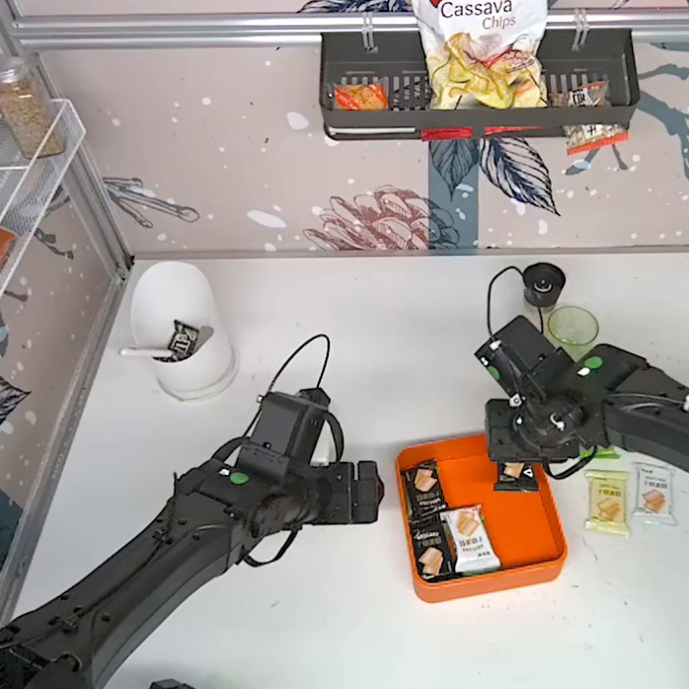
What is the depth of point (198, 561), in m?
0.543
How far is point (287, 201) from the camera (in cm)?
119.5
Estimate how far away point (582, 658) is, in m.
0.828
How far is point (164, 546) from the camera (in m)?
0.533
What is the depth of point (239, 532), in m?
0.576
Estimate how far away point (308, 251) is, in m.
1.269
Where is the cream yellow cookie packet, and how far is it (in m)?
(608, 512), 0.914 m
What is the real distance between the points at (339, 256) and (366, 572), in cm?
56.8
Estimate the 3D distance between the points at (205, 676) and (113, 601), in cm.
39.0
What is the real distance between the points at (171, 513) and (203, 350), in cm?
39.6
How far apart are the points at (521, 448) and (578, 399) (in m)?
0.173
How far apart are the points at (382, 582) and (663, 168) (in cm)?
78.2
